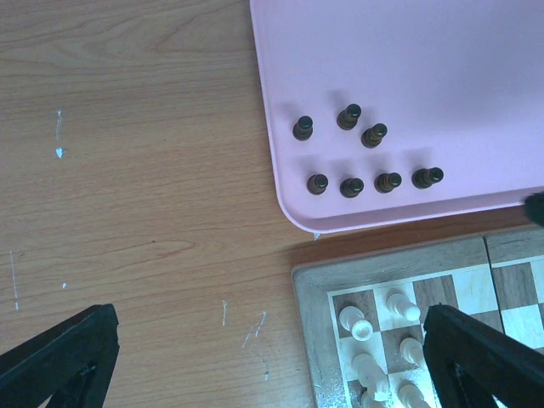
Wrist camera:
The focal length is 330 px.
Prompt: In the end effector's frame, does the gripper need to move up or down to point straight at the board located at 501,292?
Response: Down

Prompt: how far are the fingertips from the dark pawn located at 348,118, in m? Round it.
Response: 0.19 meters

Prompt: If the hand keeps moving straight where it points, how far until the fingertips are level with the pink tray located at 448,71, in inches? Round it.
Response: 9 inches

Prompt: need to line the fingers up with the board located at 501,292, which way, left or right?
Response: Right

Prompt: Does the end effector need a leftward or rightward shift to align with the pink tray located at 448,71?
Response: Right

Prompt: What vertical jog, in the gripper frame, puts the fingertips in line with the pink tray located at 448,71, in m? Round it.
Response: 0.06 meters up

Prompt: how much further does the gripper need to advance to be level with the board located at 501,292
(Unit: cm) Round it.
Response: 12 centimeters

